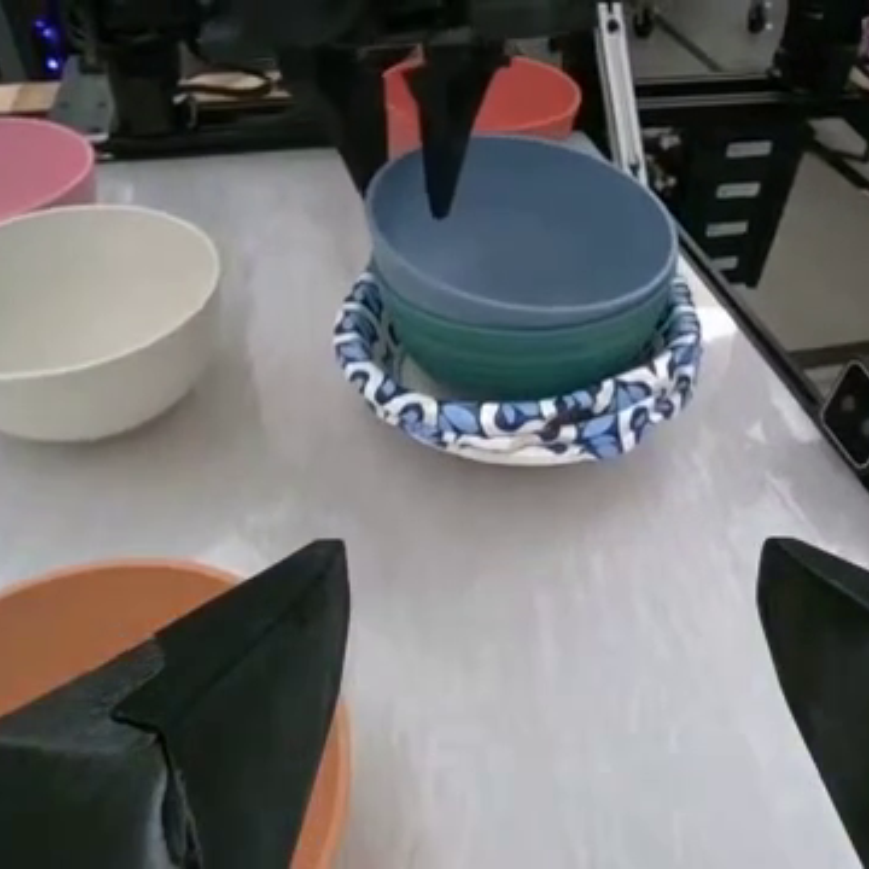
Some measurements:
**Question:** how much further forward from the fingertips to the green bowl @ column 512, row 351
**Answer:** Roughly 240 mm.

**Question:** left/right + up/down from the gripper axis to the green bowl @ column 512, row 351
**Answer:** 2 mm to the right, then 23 mm down.

